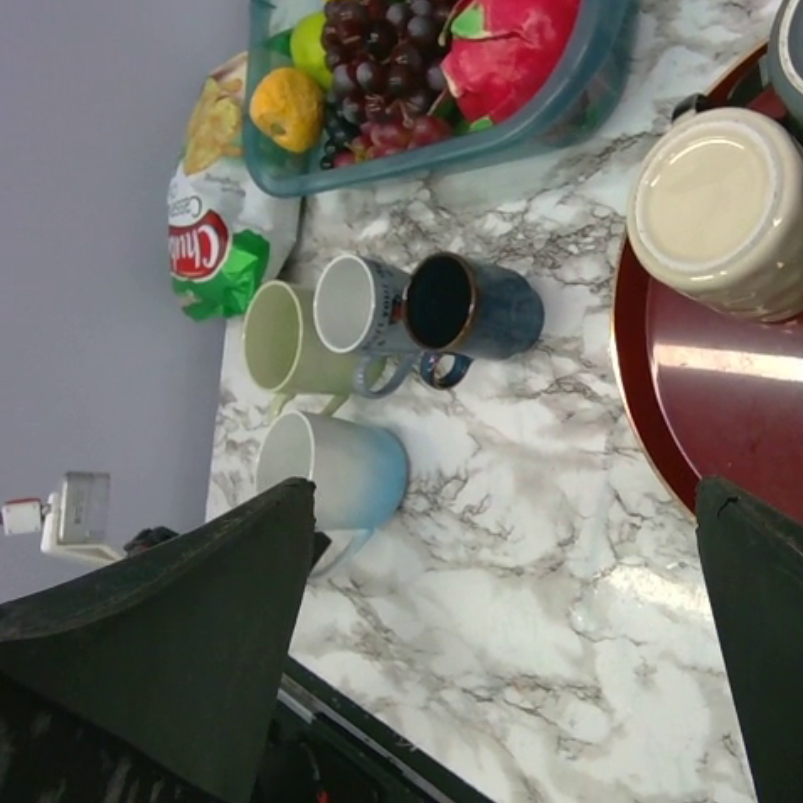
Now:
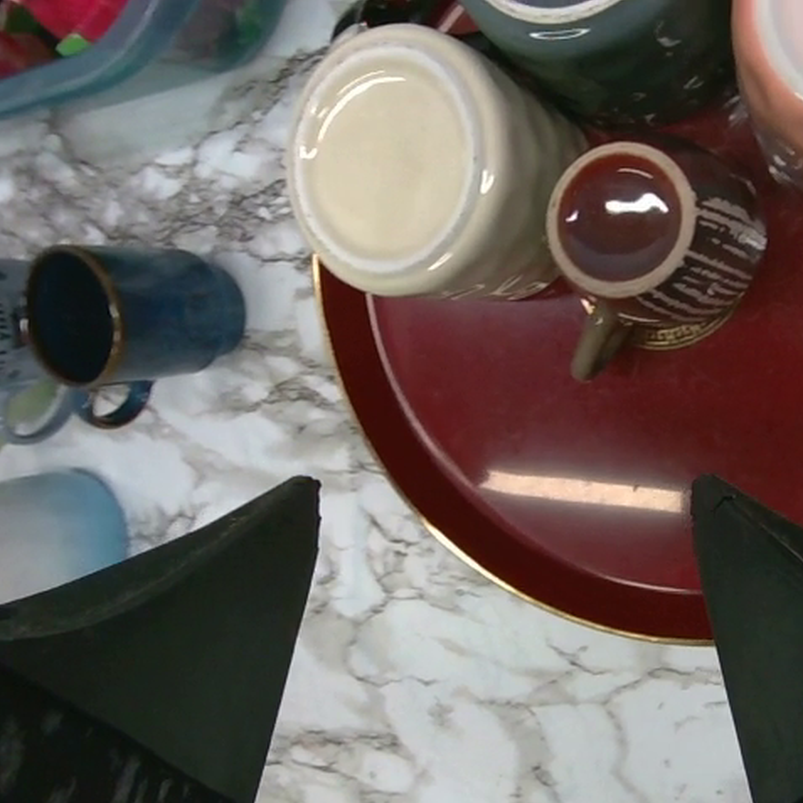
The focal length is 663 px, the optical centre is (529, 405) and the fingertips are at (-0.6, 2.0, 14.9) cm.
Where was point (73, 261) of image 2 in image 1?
[451, 263]
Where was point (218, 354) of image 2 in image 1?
[517, 350]
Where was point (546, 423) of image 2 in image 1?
[782, 423]
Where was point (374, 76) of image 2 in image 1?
[707, 139]
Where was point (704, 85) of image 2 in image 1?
out of view
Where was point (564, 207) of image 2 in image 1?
out of view
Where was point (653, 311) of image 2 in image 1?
out of view
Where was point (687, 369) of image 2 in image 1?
out of view
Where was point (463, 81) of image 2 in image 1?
[773, 144]
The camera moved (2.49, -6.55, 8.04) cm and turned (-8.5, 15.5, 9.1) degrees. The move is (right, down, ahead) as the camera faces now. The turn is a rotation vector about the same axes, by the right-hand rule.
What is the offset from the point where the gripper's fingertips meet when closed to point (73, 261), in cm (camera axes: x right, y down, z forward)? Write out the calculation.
In image 1: (451, 263)
Lens distortion: small
Without the rotation = (451, 263) rotated by (8.5, -15.5, -9.1) degrees = (217, 171)
Shift in x = 217 - 73 = 144 px
Pixels from centre = 217 - 529 = -312 px
Depth = (focal length × move right - pixels from centre × move ahead) / shift = (663 × 2.49 - (-312) × 8.04) / 144 = (1650.87 - (-2508.48)) / 144 = 4159.35 / 144 = 28.9 cm
Right of the camera ≈ -20.2 cm
Down from the camera ≈ -6.4 cm
Offset = (right, down, depth) - fingertips = (-20.2, -6.4, 28.9) - (-0.6, 2.0, 14.9) = (-19.6, -8.4, 14.0) cm
Is that point where the fingertips would close? no
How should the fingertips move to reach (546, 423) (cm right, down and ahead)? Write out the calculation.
In image 1: (782, 423)
Lens distortion: small
Without the rotation = (782, 423) rotated by (8.5, -15.5, -9.1) degrees = (586, 301)
Shift in y = 301 - 423 = -122 px
Pixels from centre = 301 - 405 = -104 px
Depth = (focal length × move down - pixels from centre × move ahead) / shift = (663 × (-6.55) - (-104) × 8.04) / (-122) = (-4342.65 - (-836.16)) / (-122) = -3506.49 / (-122) = 28.7 cm
Right of the camera = (x - centre x) × depth / focal length = (546 - 529) × 28.7 / 663 = 0.7 cm
Down from the camera = (y - centre y) × depth / focal length = (423 - 405) × 28.7 / 663 = 0.8 cm
Offset = (right, down, depth) - fingertips = (0.7, 0.8, 28.7) - (-0.6, 2.0, 14.9) = (1.3, -1.2, 13.8) cm
Is that point where the fingertips would close? no
